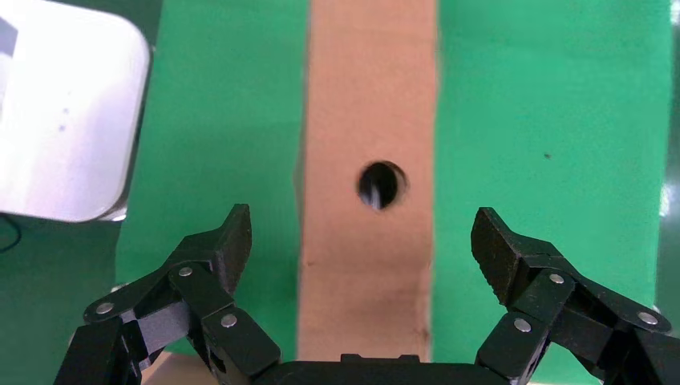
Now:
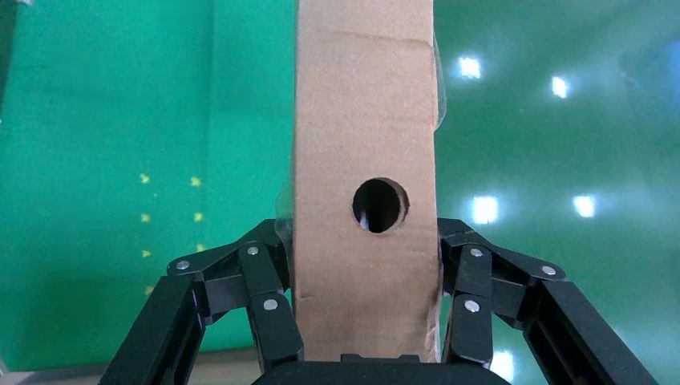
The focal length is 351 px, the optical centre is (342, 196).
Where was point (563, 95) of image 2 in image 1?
out of view
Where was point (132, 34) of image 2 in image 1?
out of view
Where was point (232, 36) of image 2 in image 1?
out of view
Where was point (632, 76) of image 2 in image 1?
out of view
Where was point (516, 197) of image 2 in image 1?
out of view
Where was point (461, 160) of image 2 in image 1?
out of view
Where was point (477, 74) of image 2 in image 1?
out of view
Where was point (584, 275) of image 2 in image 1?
out of view
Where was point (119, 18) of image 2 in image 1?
out of view
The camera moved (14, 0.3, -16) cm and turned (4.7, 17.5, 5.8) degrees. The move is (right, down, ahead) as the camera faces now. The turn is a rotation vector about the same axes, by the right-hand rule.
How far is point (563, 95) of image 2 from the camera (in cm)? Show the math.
In image 1: out of view, so can't triangulate
Depth by eye ≈ 82.1 cm
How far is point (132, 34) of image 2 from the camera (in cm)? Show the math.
In image 1: out of view, so can't triangulate
Depth by eye ≈ 55.4 cm
